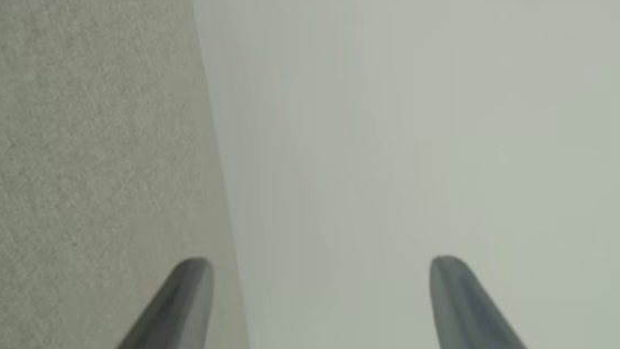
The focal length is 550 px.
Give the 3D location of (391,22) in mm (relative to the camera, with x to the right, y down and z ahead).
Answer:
(85, -157, 580)

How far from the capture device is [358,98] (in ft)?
2.032

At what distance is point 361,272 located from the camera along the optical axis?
0.723 meters

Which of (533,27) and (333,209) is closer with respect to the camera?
(533,27)

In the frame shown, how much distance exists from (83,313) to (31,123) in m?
0.076

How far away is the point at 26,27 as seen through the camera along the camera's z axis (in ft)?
0.632

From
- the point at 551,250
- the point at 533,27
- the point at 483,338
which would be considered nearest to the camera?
the point at 483,338

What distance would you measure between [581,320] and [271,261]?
436 mm

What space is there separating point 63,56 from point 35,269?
0.261ft

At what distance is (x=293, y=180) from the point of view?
0.676m

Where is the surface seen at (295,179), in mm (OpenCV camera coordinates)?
(-18, 7, 674)

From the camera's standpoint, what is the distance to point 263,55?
61.3 centimetres

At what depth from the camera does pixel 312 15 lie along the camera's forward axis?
1.932 feet

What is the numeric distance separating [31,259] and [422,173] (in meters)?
0.515

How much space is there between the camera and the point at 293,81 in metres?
0.622

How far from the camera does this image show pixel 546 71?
579 mm

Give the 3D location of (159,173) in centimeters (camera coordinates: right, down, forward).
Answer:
(-7.7, 0.0, 28.5)

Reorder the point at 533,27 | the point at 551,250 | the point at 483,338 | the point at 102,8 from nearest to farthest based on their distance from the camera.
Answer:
the point at 483,338 < the point at 102,8 < the point at 533,27 < the point at 551,250

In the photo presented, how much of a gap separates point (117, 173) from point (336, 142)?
420mm

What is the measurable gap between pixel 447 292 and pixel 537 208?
24.07 inches

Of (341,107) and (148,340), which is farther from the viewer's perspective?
(341,107)

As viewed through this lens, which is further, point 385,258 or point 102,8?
point 385,258

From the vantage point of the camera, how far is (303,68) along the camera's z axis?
0.614 meters
